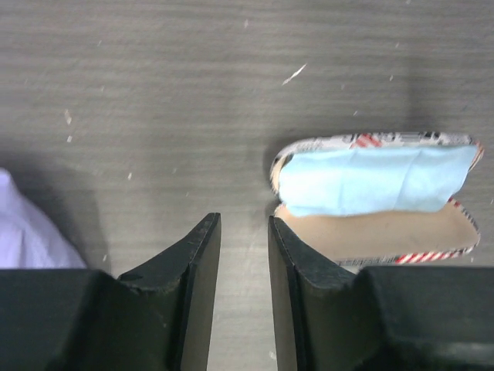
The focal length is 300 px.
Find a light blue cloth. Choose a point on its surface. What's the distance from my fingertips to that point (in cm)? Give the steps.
Where the fingertips would meet: at (242, 221), depth ≈ 14.9 cm
Light blue cloth: at (359, 181), depth ≈ 24.4 cm
Forward = object depth − fingertip depth = 24.4 − 14.9 = 9.5 cm
Right of the fingertips ≈ 9.3 cm
Down from the fingertips ≈ -2.1 cm
Distance = √(forward² + right² + down²) = √(9.5² + 9.3² + (-2.1)²) = 13.5 cm
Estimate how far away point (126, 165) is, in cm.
24.8
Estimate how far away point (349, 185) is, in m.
0.246
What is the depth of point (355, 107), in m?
0.256
